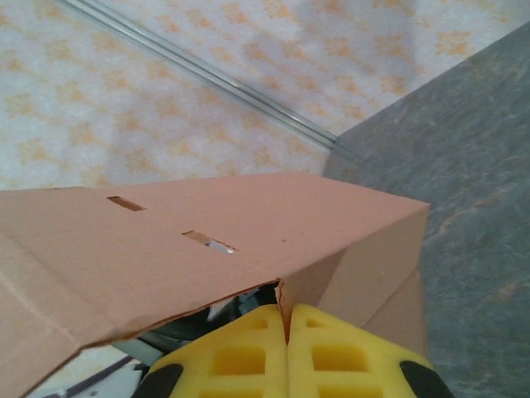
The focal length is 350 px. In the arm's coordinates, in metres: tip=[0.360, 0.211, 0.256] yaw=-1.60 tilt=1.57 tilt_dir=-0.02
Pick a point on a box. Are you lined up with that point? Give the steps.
Box: at (177, 256)
Going straight down, the gripper lands at: (288, 321)
Offset right in the picture ≈ 0.003 m
Offset up in the picture ≈ 0.000 m
Picture right, in the arm's axes = (cos(yaw), sin(yaw)) = (cos(-1.60), sin(-1.60)) = (-0.029, -1.000)
Picture up, in the arm's axes = (-sin(yaw), cos(yaw)) = (1.000, -0.029)
Move = offset right × picture right + offset up × picture up = 0.003 × (-0.029, -1.000) + 0.000 × (1.000, -0.029) = (0.000, -0.003) m
Target = tip + move = (0.360, 0.211) + (0.000, -0.003) = (0.360, 0.208) m
Distance to move = √(0.000² + (-0.003)²) = 0.003 m
Lined up (within 0.02 m)? 0.003 < 0.02, so yes
